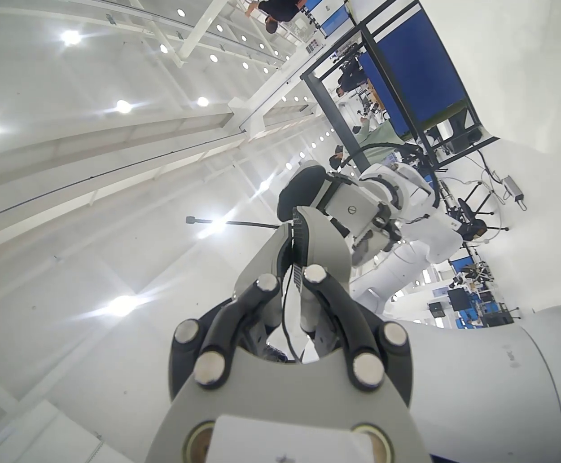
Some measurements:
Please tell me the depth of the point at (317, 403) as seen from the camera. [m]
approx. 0.05 m
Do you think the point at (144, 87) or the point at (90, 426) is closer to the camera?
the point at (90, 426)
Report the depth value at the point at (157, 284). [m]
approx. 3.82 m
